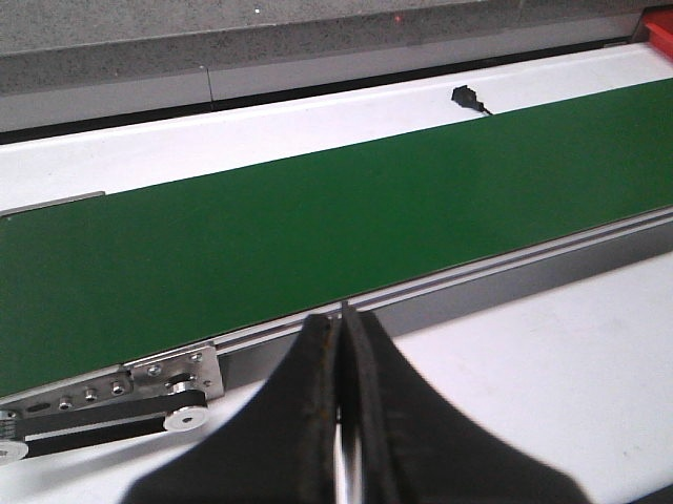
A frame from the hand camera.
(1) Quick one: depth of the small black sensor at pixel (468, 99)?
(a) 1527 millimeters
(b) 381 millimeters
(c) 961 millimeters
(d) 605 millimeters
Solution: d
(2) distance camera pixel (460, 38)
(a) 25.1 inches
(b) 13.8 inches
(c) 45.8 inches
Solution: a
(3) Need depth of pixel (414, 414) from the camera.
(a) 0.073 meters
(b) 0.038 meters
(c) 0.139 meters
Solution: a
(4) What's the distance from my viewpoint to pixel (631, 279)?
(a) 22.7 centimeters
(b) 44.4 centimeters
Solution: b
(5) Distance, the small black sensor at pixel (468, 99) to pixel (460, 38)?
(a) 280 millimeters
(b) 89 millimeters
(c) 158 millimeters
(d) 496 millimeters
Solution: b
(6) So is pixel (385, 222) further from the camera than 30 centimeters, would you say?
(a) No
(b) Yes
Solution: b
